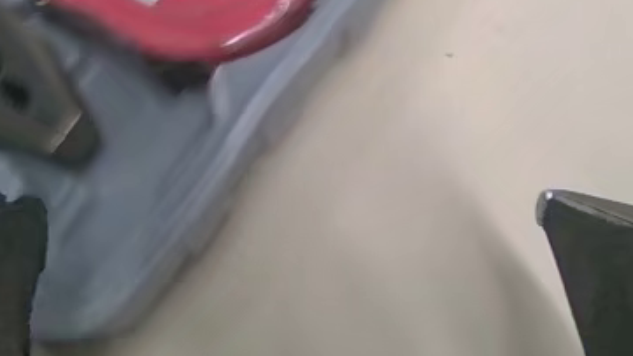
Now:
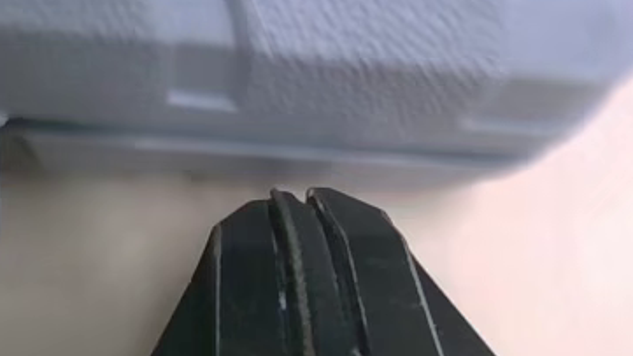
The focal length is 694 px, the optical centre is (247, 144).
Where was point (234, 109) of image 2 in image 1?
moved
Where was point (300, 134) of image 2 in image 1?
moved
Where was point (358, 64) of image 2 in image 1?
moved
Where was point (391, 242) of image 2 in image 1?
on the gripper
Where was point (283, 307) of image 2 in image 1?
moved
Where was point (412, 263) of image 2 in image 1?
on the gripper
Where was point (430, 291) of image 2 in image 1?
on the gripper
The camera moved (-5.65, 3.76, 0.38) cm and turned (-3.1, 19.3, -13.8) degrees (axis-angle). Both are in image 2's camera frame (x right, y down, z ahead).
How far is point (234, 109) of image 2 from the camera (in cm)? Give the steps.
Same point in image 1: it moved, so can't triangulate
Depth ~ 7.2 cm
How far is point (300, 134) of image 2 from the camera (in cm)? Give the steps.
Same point in image 1: it moved, so can't triangulate
Depth ~ 7.8 cm
